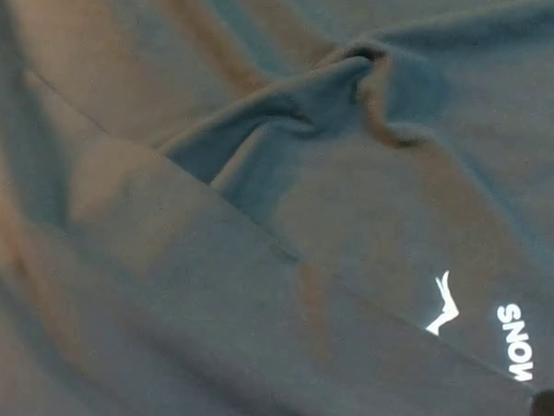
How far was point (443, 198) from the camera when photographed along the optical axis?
1.235 ft

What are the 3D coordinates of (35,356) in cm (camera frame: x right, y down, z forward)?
(-10.4, 6.4, 36.3)

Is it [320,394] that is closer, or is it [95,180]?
[320,394]

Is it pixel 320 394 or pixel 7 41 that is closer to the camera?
pixel 320 394

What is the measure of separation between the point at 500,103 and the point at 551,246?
0.079 m

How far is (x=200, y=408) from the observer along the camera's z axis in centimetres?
34.1

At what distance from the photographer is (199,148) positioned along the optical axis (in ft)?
1.339

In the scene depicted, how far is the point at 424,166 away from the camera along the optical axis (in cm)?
38.6

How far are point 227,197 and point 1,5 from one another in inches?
7.51

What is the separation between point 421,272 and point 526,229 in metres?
0.051

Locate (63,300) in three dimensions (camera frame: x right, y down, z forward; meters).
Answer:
(-0.095, 0.041, 0.374)

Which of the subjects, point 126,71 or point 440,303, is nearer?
point 440,303

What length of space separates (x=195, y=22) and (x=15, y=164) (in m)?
0.121

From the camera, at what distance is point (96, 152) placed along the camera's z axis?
41.7cm

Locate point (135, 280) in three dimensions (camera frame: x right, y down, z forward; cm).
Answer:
(-6.3, 3.3, 37.6)

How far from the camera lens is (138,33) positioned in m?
0.454

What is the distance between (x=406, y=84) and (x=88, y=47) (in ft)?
0.563

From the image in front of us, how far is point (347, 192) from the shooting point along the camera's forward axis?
38.5 cm

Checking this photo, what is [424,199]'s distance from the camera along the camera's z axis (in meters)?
0.378

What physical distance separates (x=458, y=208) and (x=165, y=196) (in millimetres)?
137

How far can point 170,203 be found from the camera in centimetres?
39.5
